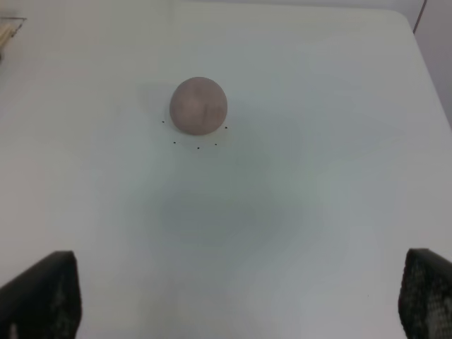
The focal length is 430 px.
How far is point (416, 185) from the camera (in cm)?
46.4
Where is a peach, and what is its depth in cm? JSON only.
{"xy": [198, 106], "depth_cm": 47.2}
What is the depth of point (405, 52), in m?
0.621
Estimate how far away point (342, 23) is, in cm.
66.8
